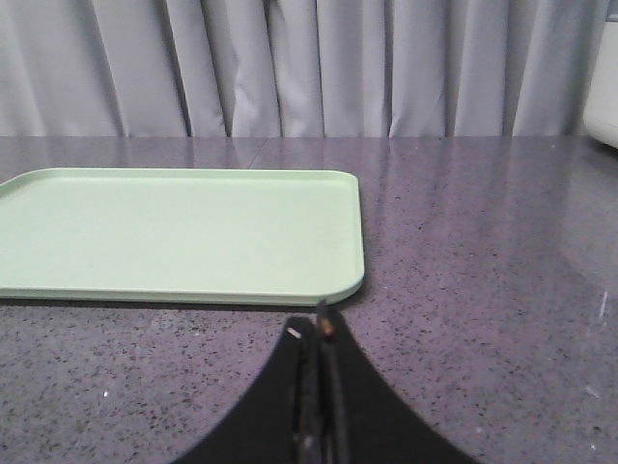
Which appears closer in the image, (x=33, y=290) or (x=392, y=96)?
(x=33, y=290)

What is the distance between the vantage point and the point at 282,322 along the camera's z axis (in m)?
0.290

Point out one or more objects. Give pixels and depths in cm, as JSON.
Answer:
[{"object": "light-green tray", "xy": [184, 233], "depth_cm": 40.6}]

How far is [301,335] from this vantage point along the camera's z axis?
10.0 cm

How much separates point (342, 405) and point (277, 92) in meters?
0.712

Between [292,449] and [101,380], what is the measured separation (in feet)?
0.714

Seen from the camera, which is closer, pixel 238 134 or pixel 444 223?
pixel 444 223

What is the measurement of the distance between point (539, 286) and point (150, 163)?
1.589ft

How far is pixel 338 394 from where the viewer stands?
78 mm

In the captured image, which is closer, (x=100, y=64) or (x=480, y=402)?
(x=480, y=402)

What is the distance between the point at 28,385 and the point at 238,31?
585 millimetres

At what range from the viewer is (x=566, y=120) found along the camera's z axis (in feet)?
2.360

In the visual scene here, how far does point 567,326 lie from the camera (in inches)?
11.12

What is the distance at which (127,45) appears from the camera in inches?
28.05

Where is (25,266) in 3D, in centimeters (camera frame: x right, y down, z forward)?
(-20.9, 3.4, 35.7)

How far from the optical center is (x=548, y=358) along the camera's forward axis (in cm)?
25.6

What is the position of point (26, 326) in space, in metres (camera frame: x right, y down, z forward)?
(-0.171, 0.064, 0.293)

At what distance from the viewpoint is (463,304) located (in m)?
0.305
